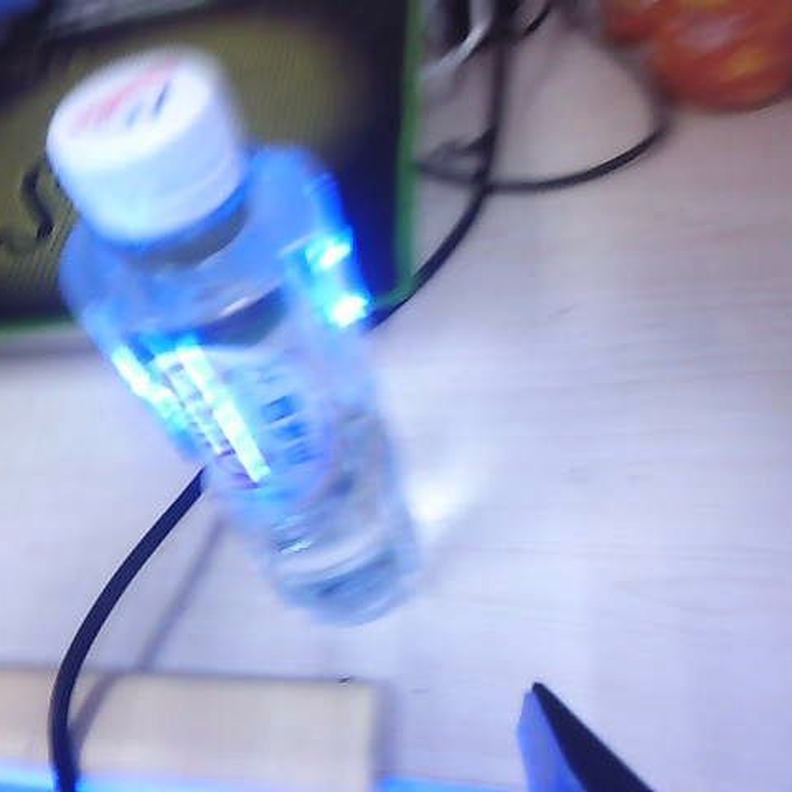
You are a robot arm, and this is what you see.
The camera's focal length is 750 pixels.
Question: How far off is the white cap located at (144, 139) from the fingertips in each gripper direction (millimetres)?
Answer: left by 19mm; up by 53mm; forward by 65mm

